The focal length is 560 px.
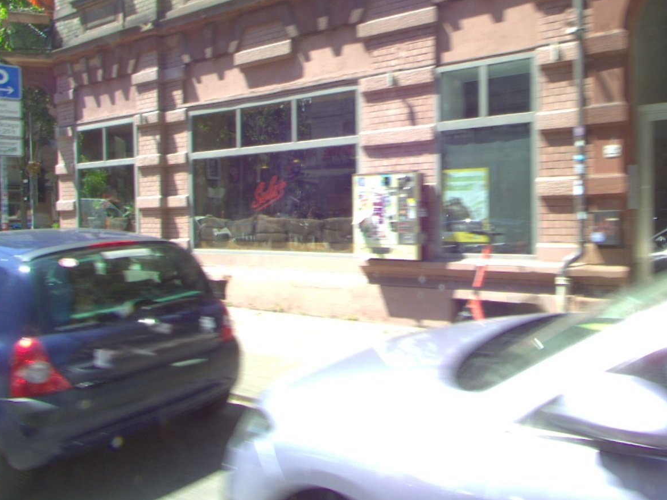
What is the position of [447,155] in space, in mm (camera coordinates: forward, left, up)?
(6646, -1384, 1108)

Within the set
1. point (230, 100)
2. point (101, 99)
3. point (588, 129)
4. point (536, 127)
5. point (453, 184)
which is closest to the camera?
point (588, 129)

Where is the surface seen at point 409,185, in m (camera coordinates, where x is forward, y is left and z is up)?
(6.95, -0.97, 0.79)

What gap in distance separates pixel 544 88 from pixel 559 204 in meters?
1.24

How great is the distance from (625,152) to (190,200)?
704 cm

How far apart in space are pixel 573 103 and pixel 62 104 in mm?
10291

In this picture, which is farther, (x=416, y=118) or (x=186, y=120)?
(x=186, y=120)

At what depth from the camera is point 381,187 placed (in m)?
6.85

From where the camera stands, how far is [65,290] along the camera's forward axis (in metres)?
3.89

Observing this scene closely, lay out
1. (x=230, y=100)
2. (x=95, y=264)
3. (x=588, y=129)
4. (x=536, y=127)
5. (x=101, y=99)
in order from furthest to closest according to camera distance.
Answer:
(x=101, y=99), (x=230, y=100), (x=536, y=127), (x=588, y=129), (x=95, y=264)

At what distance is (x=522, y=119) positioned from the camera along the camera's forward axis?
5.96m

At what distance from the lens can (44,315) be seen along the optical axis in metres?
3.57

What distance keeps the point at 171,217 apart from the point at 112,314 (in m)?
6.47

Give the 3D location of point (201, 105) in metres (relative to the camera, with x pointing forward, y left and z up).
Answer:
(9.39, 2.12, 2.28)

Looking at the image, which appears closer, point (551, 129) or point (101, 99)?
point (551, 129)

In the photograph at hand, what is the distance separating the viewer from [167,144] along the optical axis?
10018mm

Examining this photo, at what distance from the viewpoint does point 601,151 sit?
5591 millimetres

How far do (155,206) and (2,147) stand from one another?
100 inches

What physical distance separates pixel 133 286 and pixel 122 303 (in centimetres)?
35

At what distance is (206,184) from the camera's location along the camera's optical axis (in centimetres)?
1027

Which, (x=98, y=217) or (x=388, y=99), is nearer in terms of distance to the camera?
(x=388, y=99)

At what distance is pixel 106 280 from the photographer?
4072 mm

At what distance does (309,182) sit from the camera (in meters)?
15.3
